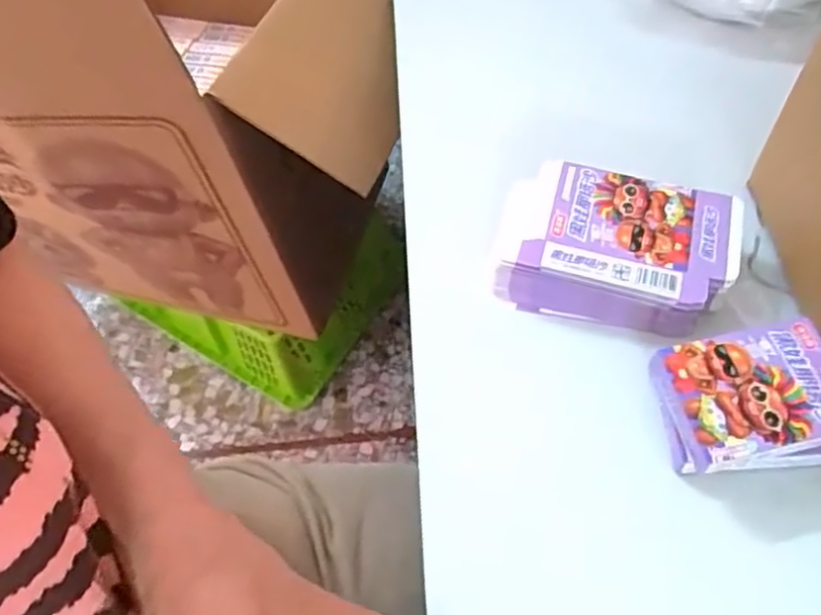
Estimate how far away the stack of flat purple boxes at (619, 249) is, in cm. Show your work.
Opposite edges: (500, 230), (739, 273)
Real size ≈ 16.1 cm
Apparent size = √((739 − 500)² + (273 − 230)²) = 243 px
Focal length ≈ 670 px
Distance from the camera = focal length × real size / apparent size = 670 × 16.1 / 243 = 44.4 cm
